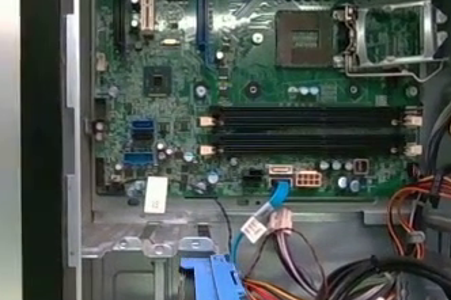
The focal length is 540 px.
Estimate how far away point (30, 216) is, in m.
0.251
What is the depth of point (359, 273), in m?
0.368
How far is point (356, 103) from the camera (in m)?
0.401
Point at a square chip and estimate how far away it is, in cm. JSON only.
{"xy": [303, 31], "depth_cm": 40.0}
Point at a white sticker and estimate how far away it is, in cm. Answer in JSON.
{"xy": [155, 185], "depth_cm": 34.9}
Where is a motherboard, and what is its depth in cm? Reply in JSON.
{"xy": [231, 92], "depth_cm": 40.2}
